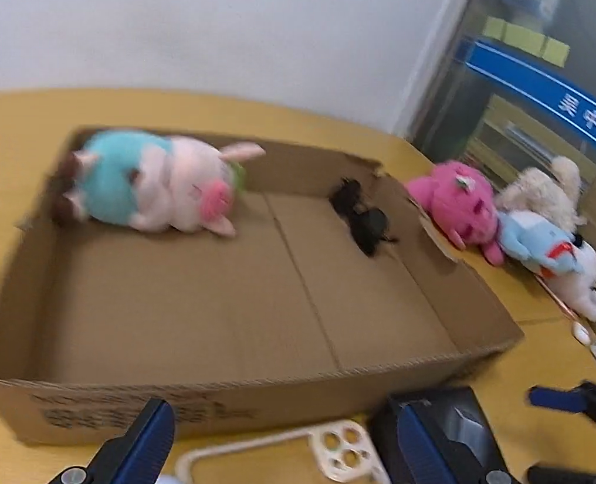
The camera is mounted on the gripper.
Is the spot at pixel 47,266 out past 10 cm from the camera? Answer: yes
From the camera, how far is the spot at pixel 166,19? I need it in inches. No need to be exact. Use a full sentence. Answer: In camera coordinates, the spot at pixel 166,19 has a depth of 28 in.
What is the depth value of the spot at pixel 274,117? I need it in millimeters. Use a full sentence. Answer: In this image, the depth of the spot at pixel 274,117 is roughly 841 mm.
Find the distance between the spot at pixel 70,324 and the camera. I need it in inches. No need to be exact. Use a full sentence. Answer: Looking through the camera, the spot at pixel 70,324 is about 9 in away.
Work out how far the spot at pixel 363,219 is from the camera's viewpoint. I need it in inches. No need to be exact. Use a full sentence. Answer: From where the picture was taken, the spot at pixel 363,219 is about 18 in away.
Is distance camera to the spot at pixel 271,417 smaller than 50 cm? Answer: yes
